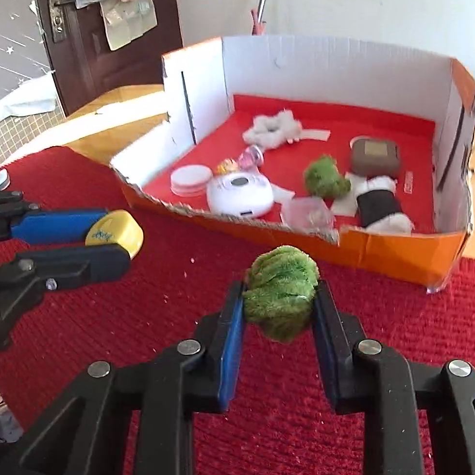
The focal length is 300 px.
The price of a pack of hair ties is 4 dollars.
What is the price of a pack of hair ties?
4 dollars
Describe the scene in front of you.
My gripper is holding a fuzzy green item above a dark red textured cloth, while another gripper at the left holds something yellow. Beyond them is an open box with a white and red interior, holding an assortment of small items. A dark door is visible in the background.
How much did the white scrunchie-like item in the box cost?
I can't tell from the photo.
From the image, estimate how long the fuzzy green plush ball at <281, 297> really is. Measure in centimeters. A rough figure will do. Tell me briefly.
4 centimeters, roughly.
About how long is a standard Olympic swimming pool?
An Olympic swimming pool is 50 metres long.
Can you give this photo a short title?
Robot Grippers by an Open Box
